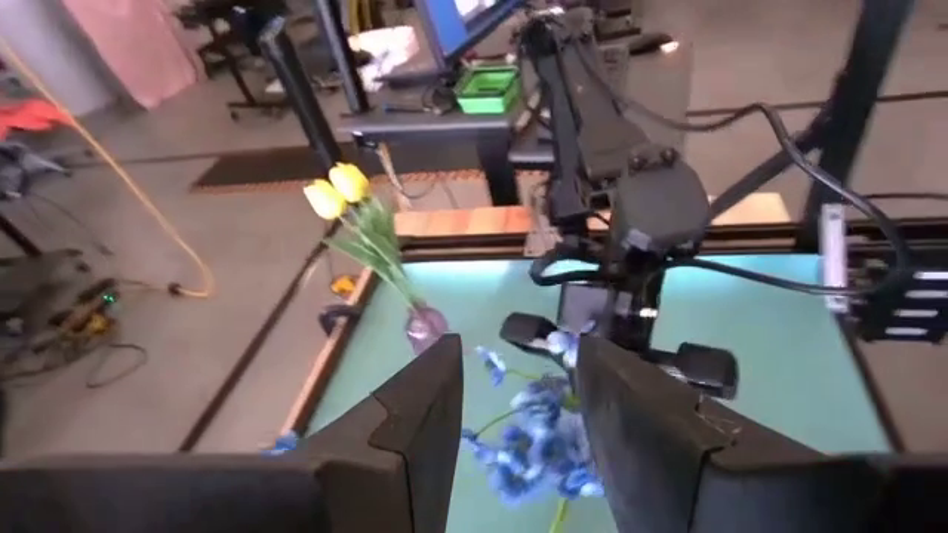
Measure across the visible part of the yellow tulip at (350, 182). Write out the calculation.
Actual size ≈ 4.9 cm
Opposite edges: (336, 166), (364, 197)
Size in the image = √((364 - 336)² + (197 - 166)²) = 42 px
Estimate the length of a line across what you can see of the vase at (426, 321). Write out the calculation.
Actual size ≈ 5.7 cm
Opposite edges: (408, 338), (438, 311)
Size in the image = √((438 - 408)² + (338 - 311)²) = 40 px
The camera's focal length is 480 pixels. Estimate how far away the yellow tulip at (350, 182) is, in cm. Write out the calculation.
Distance from the camera = focal length × actual size / size in the image = 480 × 4.9 / 42 = 56.0 cm
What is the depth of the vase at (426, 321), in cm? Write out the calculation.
Distance from the camera = focal length × actual size / size in the image = 480 × 5.7 / 40 = 68.4 cm
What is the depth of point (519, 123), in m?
1.029
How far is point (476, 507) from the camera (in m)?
0.573
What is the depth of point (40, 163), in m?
4.250
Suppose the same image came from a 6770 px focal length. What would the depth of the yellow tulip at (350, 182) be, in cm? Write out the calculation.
Distance from the camera = focal length × actual size / size in the image = 6770 × 4.9 / 42 = 789.8 cm
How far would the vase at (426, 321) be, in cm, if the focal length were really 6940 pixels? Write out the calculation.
Distance from the camera = focal length × actual size / size in the image = 6940 × 5.7 / 40 = 989.0 cm
